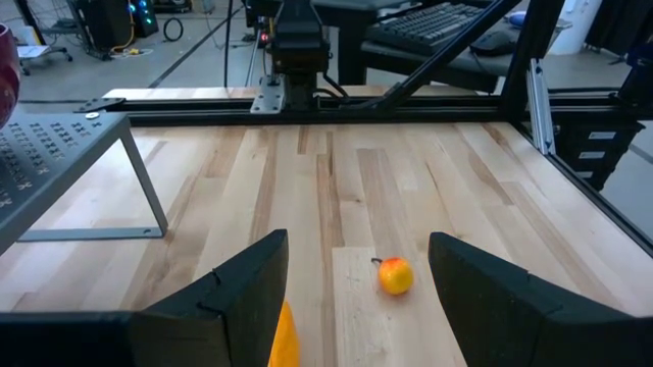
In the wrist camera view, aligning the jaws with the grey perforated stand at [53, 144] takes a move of 208 millimetres left and 4 millimetres up.
